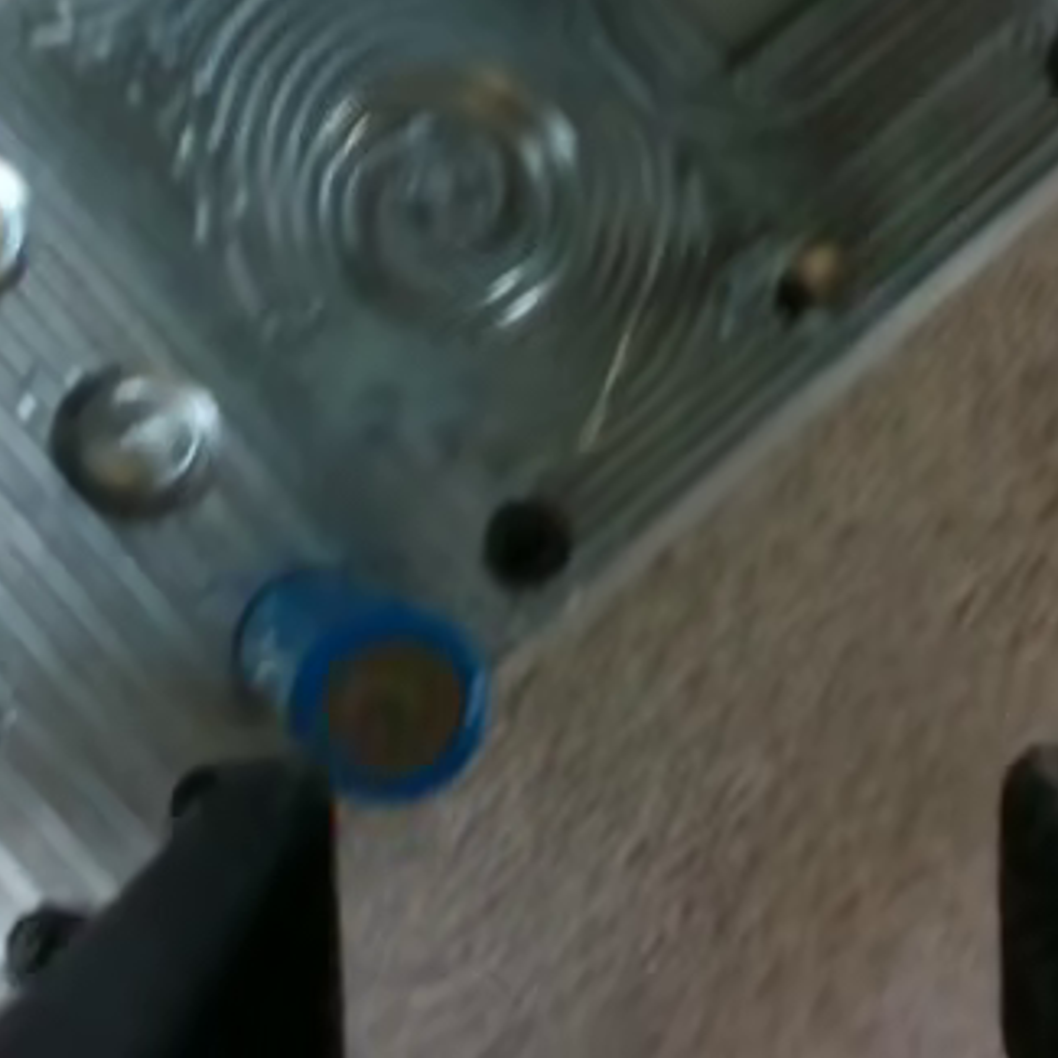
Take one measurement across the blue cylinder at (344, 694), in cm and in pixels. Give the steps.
True size ~ 1.6 cm
Edges: (293, 737), (438, 617)
Size in the image = sqrt((438 - 293)**2 + (737 - 617)**2) = 188 px
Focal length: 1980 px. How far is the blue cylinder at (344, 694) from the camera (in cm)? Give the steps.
Depth = focal length * true size / size in the image = 1980 * 1.6 / 188 = 16.9 cm
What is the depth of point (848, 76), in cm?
24.3
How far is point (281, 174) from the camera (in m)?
0.22
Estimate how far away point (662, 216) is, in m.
0.23
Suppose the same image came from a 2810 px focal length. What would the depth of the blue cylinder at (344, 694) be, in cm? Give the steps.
Depth = focal length * true size / size in the image = 2810 * 1.6 / 188 = 23.9 cm
